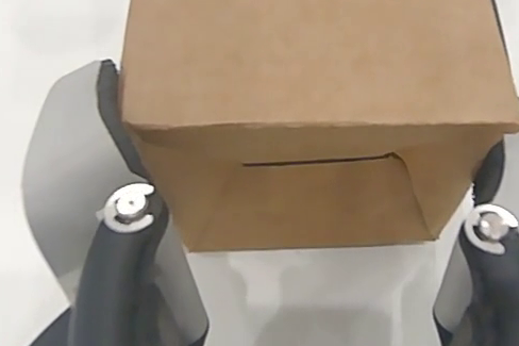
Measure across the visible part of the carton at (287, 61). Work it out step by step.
True span ≈ 7.9 cm
Edges: (121, 61), (508, 61)
Apparent span = 508 − 121 = 387 px
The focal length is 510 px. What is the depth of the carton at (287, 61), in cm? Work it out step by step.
Distance = focal length × true span ÷ apparent span = 510 × 7.9 ÷ 387 = 10.4 cm
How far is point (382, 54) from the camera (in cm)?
10.3
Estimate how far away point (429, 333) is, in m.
0.154
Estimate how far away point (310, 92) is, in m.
0.098
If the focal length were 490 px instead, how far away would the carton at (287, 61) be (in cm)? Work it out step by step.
Distance = focal length × true span ÷ apparent span = 490 × 7.9 ÷ 387 = 10.0 cm
